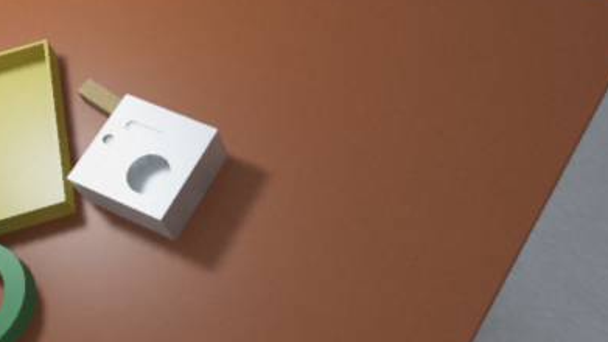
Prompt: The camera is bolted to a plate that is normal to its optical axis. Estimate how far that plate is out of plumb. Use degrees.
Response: 60°.

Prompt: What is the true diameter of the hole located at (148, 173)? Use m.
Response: 0.044 m.

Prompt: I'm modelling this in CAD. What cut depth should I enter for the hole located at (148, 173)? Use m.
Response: 0.018 m.

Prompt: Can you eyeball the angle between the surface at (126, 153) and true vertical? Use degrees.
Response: 89°.

